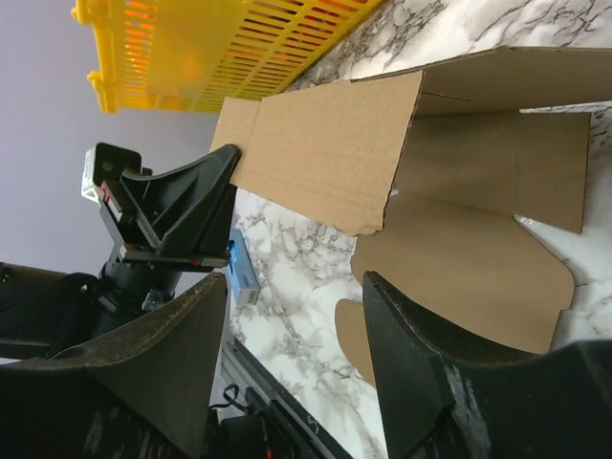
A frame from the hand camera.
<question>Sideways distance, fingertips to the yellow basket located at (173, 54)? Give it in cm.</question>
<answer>13.9 cm left</answer>
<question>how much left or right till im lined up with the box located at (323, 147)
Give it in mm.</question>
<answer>13 mm right</answer>
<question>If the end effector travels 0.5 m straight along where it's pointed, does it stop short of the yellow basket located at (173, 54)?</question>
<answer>no</answer>
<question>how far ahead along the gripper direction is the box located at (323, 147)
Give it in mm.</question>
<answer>51 mm</answer>
